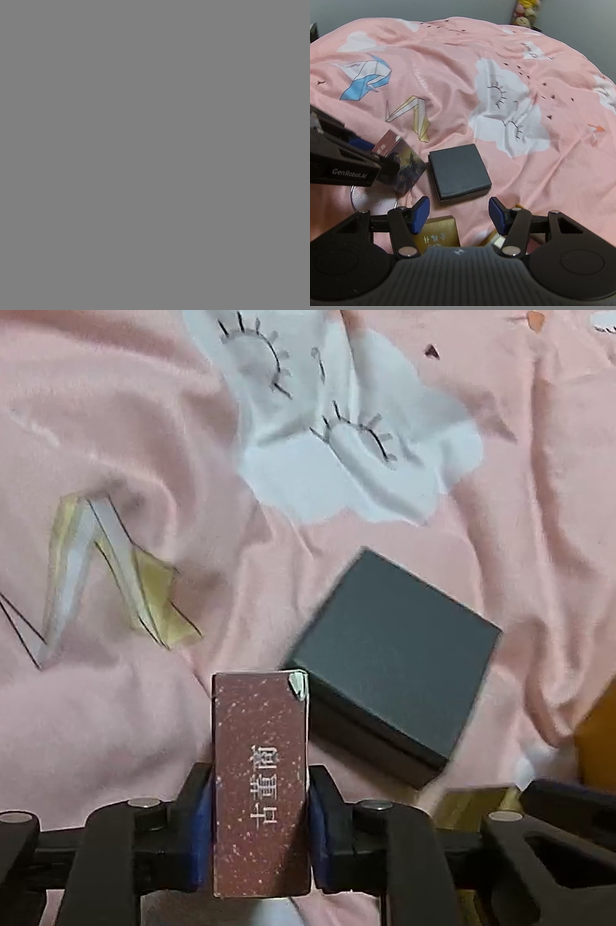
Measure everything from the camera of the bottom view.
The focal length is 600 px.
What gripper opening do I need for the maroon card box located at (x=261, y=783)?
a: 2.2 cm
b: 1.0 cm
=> a
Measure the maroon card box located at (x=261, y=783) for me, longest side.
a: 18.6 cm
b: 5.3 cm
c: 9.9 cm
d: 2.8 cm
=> b
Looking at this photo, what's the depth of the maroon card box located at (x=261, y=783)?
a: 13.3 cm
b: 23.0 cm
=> a
